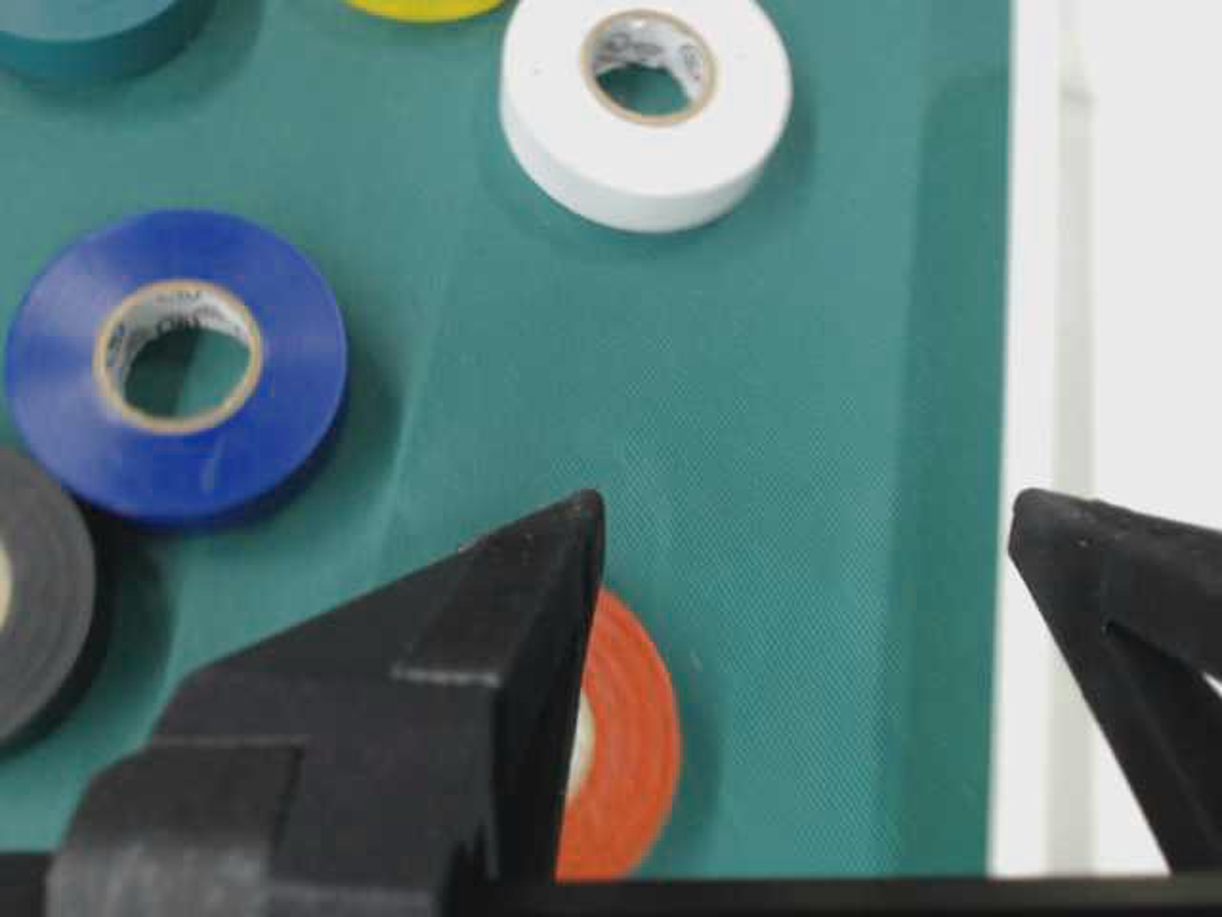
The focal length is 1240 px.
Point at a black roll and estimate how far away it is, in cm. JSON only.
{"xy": [35, 593], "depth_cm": 26.1}
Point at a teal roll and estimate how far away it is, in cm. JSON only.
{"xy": [86, 31], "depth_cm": 30.7}
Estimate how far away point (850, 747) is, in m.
0.291
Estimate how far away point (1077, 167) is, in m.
0.355
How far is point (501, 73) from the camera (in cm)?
34.1
